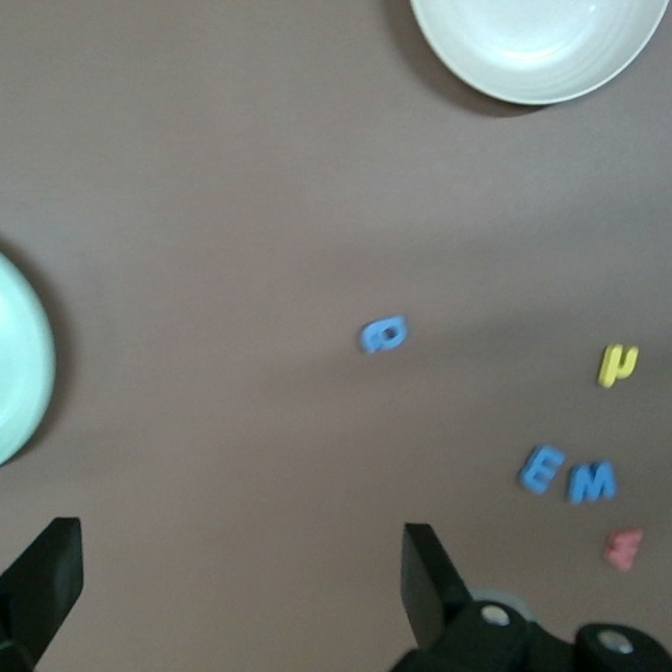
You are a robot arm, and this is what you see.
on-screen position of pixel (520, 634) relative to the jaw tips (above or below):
below
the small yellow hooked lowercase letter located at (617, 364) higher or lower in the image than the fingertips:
higher
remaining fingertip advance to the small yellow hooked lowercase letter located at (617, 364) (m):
0.296
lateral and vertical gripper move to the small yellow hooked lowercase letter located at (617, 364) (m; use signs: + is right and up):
(0.298, 0.018)
